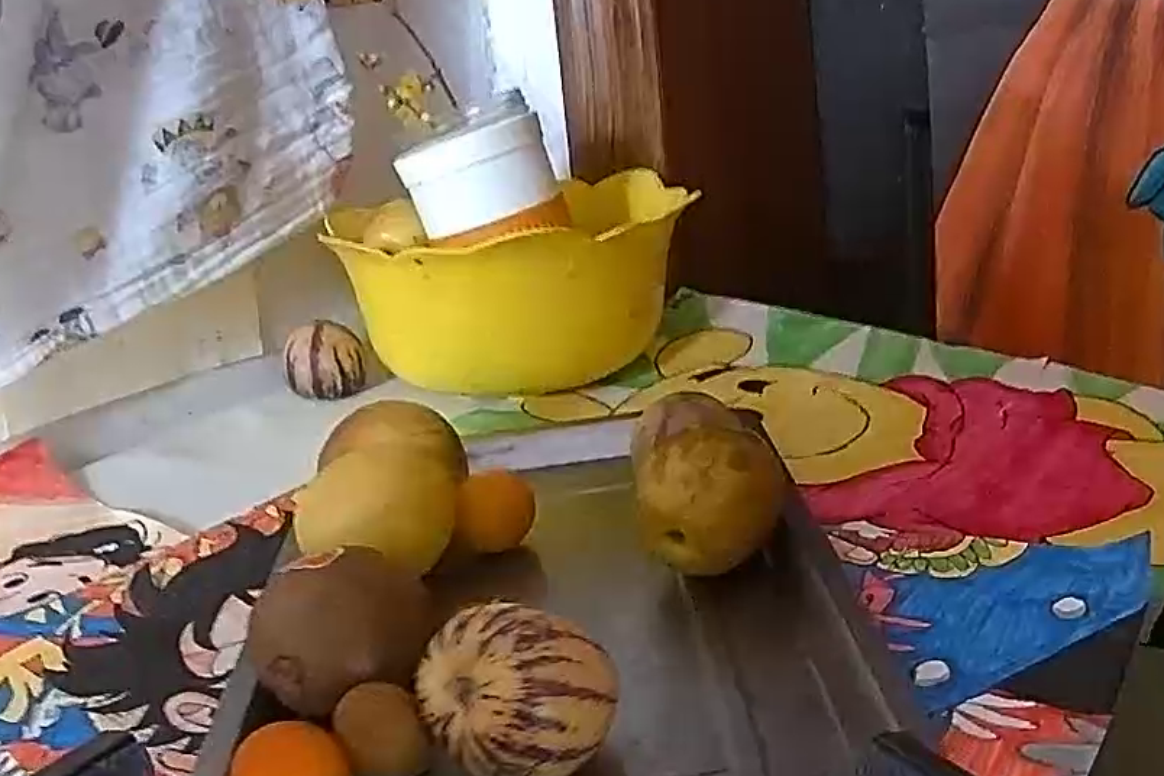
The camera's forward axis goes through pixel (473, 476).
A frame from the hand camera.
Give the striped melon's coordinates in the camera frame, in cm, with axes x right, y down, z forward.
(0.4, 5.4, 27.1)
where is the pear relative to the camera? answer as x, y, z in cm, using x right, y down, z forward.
(6.9, 0.2, 36.4)
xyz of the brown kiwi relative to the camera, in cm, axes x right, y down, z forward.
(-4.6, 4.4, 31.7)
